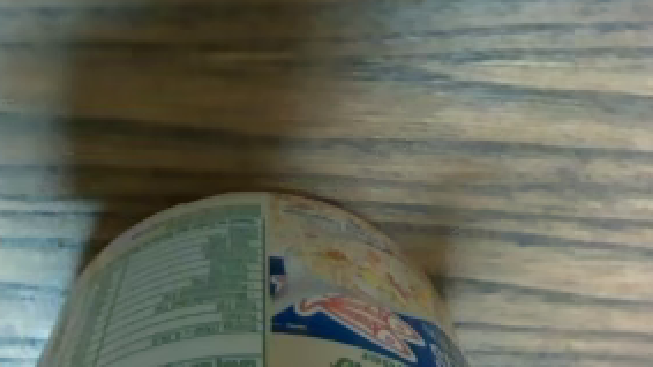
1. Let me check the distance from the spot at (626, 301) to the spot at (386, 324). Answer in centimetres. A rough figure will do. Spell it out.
seven centimetres
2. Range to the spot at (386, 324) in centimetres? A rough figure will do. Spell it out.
nine centimetres
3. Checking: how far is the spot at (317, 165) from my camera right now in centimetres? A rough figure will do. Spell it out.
twelve centimetres
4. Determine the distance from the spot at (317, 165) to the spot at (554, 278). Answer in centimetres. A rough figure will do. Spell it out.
five centimetres
